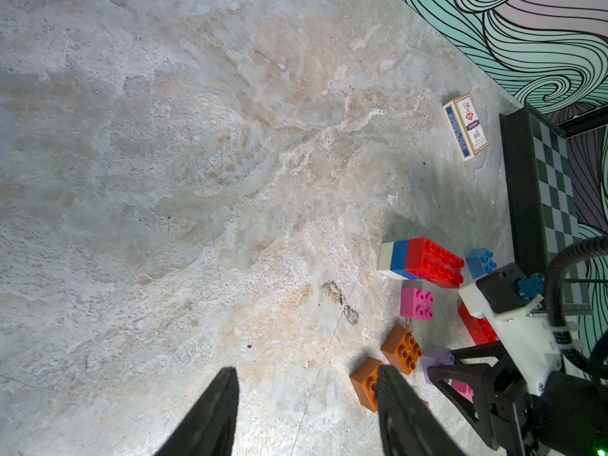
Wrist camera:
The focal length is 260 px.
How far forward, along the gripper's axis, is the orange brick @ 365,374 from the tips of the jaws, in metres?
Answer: Around 0.10 m forward.
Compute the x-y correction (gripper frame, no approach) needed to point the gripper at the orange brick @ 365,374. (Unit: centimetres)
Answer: In the end effector's frame, pointing the fingers straight at the orange brick @ 365,374 calls for a shift of 6 cm right and 14 cm down.
